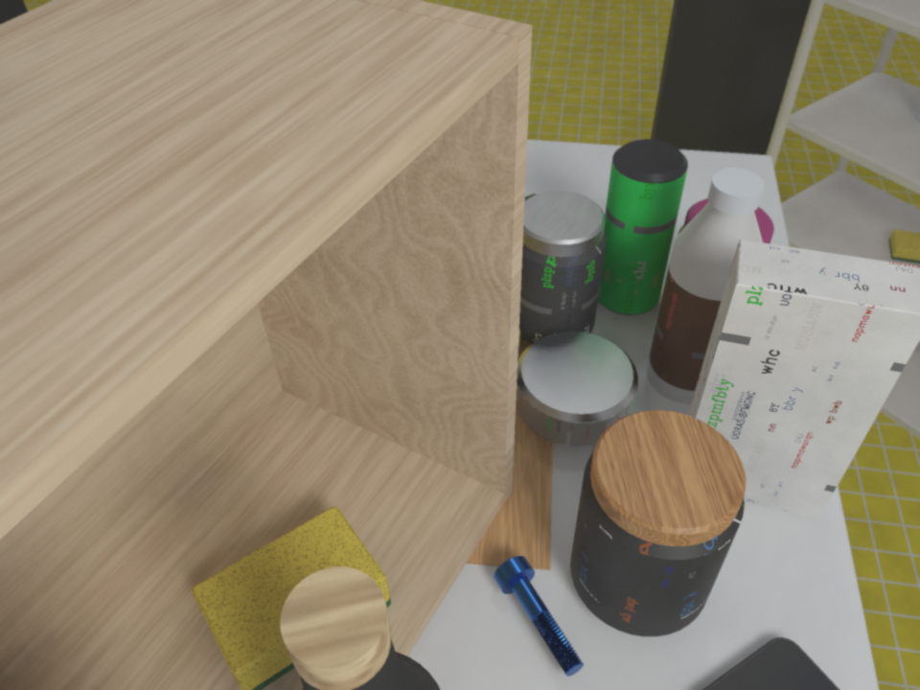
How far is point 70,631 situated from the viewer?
451mm

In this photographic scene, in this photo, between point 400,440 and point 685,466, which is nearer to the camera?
point 685,466

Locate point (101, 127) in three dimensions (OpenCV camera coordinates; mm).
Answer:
(-115, -70, 254)

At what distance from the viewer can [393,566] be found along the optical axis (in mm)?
474

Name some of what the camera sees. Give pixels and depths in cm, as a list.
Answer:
- can (640, 223): 56.8 cm
- jar (561, 264): 54.6 cm

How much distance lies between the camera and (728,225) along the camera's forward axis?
1.558 ft

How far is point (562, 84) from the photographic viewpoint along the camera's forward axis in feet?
8.082

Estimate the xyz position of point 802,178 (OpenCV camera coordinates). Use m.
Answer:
(0.904, -0.439, 2.083)

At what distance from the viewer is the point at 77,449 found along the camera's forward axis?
6.74 inches

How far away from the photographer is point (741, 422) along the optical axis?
0.462m

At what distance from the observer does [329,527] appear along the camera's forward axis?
17.99 inches

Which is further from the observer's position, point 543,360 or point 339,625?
point 543,360

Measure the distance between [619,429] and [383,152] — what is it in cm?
23.0

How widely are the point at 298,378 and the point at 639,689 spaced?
292 mm

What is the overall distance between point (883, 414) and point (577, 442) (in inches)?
48.82

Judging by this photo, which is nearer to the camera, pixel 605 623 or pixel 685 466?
pixel 685 466

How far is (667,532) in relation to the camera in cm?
37.4

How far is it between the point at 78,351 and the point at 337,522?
0.965 ft
